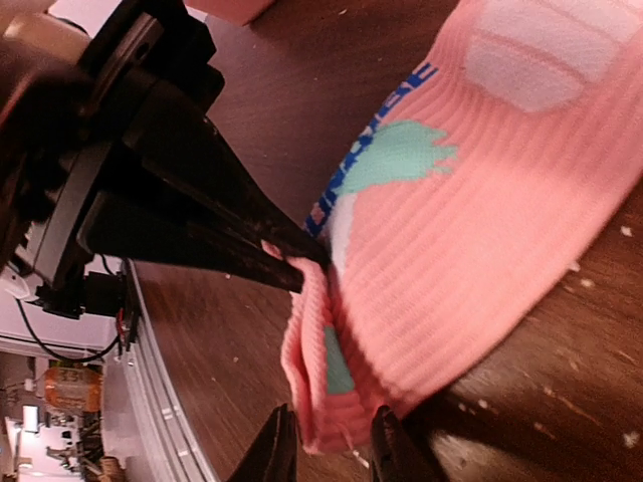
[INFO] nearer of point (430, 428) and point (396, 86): point (430, 428)
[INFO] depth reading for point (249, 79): 9.6 inches
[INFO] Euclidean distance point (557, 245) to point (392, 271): 1.9 inches
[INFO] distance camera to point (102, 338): 24.1 inches
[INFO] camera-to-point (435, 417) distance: 3.3 inches
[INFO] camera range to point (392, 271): 3.9 inches
